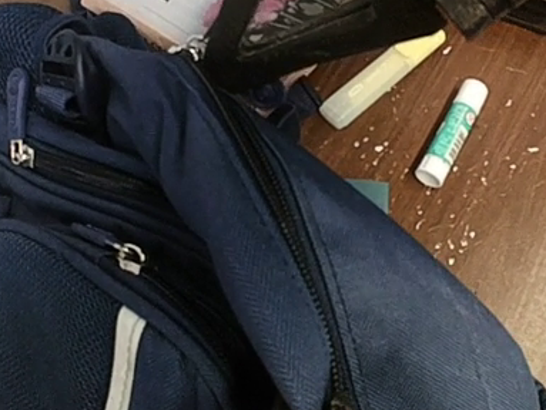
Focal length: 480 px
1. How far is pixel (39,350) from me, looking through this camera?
approx. 16.2 cm
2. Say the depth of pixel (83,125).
approx. 17.9 cm
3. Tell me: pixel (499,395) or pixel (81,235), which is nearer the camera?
pixel (499,395)
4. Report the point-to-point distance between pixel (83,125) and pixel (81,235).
approx. 4.3 cm
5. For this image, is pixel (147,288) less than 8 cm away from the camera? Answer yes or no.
no
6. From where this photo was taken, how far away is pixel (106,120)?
approx. 17.4 cm
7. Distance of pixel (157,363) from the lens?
approx. 15.7 cm
